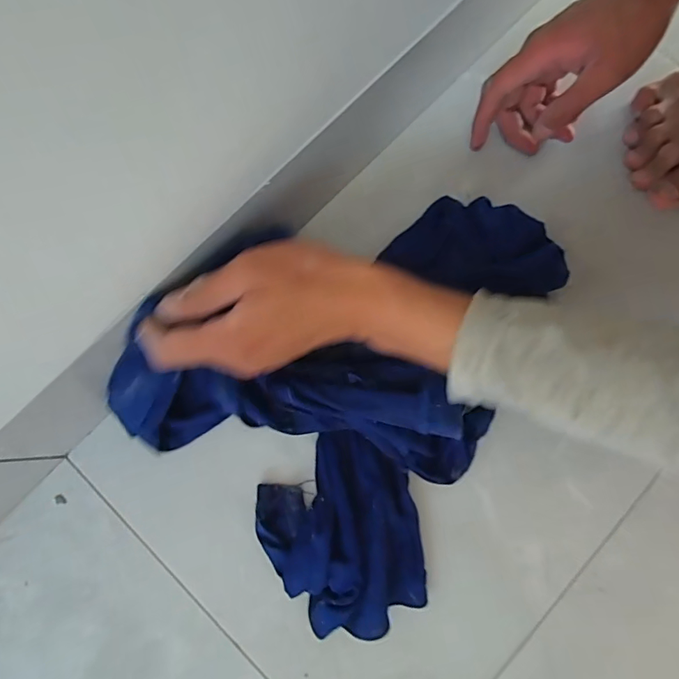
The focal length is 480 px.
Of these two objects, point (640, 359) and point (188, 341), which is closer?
point (640, 359)

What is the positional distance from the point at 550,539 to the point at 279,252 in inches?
11.31

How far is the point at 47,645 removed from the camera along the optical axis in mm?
344

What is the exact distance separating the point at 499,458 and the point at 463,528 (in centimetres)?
5.9

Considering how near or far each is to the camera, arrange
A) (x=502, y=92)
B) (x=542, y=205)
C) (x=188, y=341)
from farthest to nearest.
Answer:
1. (x=542, y=205)
2. (x=502, y=92)
3. (x=188, y=341)

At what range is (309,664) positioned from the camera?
336 millimetres

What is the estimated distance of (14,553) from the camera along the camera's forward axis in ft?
1.162

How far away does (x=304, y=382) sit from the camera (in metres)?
0.336

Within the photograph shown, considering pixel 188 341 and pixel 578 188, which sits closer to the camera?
pixel 188 341

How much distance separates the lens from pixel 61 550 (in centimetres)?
35.5

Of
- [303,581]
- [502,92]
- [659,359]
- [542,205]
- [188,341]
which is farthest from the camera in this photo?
[542,205]

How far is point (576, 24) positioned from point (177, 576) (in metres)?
0.490

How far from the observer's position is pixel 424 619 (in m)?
0.340

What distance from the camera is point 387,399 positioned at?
32.5 cm

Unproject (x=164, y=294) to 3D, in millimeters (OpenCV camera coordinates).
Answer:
(-107, -27, 291)

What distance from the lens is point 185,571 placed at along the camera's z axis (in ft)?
1.161

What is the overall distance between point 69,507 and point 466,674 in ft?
1.022

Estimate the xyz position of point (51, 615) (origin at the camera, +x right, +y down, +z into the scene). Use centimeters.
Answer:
(-21.0, 20.1, 34.8)

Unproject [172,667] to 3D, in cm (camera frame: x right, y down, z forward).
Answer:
(-11.9, 23.3, 34.0)

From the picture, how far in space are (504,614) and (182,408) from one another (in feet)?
0.906

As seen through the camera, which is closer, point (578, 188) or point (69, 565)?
point (69, 565)

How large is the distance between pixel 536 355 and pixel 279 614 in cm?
25.9

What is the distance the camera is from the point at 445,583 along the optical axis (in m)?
0.344
